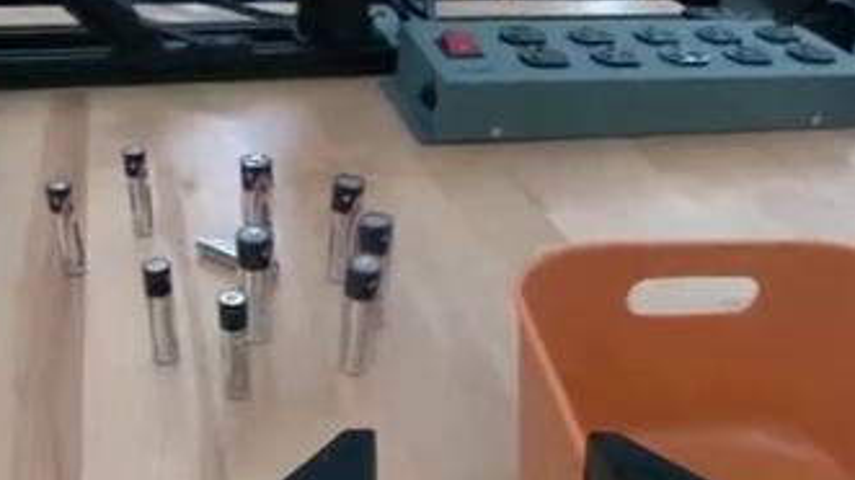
Keeping the grey power strip where it is, which way must the orange bin at (776, 393) be moved to reach it, right or left?
(A) right
(B) left
(B) left
Which lateral direction should the end effector move to line up with the silver-and-black battery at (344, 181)?
(A) left
(B) right
(A) left
To reach the grey power strip, which is stationary, would the orange bin at (776, 393) move closer to the camera or farther from the camera?
(A) farther
(B) closer
(A) farther
On screen, must the silver-and-black battery move down or up to reach the grey power strip?
(A) up
(B) down
(A) up
As seen in the frame, should the orange bin at (776, 393) be carried up or down to reach the grey power strip?
(A) up
(B) down
(A) up
